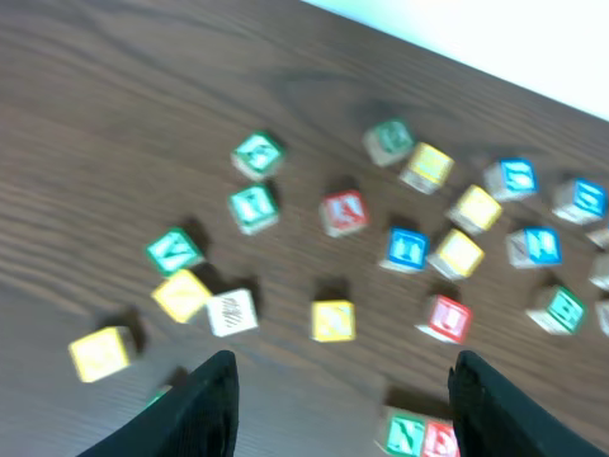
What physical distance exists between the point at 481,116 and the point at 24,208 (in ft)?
1.406

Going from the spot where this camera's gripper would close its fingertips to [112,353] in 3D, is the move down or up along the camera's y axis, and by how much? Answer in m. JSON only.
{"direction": "down", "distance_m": 0.056}

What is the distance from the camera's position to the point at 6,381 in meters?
0.325

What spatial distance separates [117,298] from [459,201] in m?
0.305

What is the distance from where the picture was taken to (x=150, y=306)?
1.134 feet

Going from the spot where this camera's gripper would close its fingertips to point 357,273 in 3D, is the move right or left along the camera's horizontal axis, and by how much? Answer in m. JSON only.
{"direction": "right", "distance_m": 0.040}

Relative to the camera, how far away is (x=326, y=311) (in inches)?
12.90

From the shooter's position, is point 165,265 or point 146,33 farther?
point 146,33

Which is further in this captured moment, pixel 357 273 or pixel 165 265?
pixel 357 273

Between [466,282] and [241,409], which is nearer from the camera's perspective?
[241,409]

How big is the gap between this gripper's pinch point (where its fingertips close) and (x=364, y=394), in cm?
27.5

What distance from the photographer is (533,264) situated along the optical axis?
0.384 m

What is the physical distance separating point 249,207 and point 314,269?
3.10 inches

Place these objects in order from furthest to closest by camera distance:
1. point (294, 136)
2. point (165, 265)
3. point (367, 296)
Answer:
point (294, 136), point (367, 296), point (165, 265)

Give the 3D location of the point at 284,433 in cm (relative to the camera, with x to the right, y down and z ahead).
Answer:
(-1.5, 16.5, 33.3)

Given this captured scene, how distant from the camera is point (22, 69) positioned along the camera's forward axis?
38.1 cm

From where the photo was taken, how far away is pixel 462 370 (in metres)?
0.086

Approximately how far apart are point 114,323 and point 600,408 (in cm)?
43.8

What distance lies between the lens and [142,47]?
396mm

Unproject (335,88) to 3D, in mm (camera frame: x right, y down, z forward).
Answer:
(31, -138, 406)

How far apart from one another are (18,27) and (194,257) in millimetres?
270

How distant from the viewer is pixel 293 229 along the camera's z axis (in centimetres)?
37.0

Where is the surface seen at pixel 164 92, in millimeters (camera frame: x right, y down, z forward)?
(-127, -125, 388)

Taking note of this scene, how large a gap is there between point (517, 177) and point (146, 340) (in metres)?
0.354

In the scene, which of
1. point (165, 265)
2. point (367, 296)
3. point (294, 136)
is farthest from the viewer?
point (294, 136)

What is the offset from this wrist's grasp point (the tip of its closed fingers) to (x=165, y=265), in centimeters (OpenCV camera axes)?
(-11.3, -0.5, 22.9)

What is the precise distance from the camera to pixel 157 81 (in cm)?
39.0
